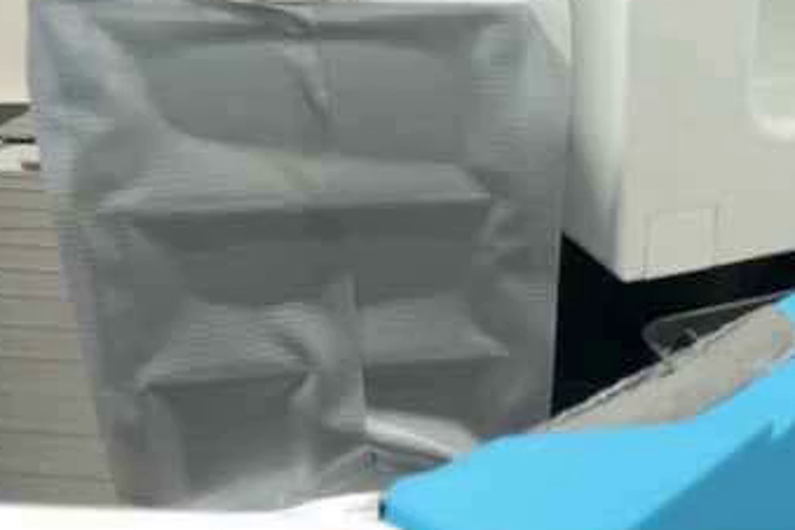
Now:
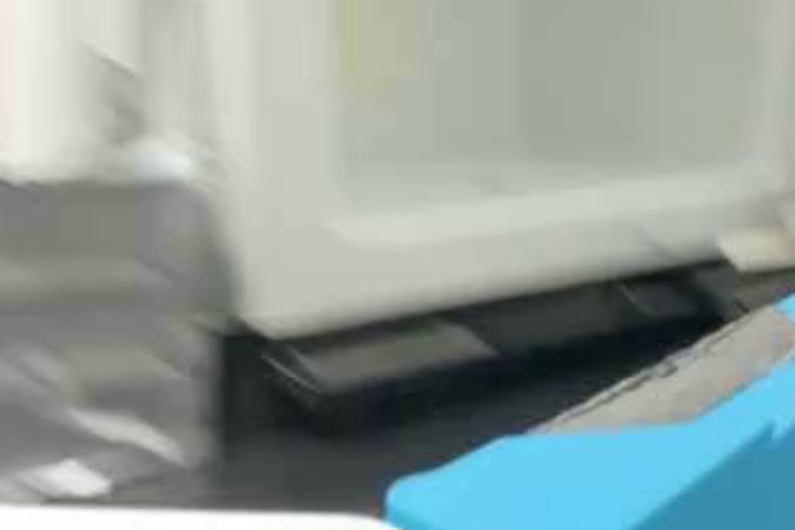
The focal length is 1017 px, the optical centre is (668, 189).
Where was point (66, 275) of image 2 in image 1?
[331, 169]
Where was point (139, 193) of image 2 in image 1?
[451, 33]
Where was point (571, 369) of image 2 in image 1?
out of view
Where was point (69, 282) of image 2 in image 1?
[334, 181]
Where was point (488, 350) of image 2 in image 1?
out of view
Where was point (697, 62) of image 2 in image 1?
out of view
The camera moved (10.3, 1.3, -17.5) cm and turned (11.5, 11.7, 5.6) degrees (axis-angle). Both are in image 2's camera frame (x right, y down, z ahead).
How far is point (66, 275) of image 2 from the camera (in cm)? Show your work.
Match in image 1: (331, 169)
Lens distortion: too large to triangulate
Estimated depth ≈ 35.4 cm
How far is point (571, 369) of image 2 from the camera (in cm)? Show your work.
Match in image 1: out of view, so can't triangulate
Estimated depth ≈ 45.8 cm
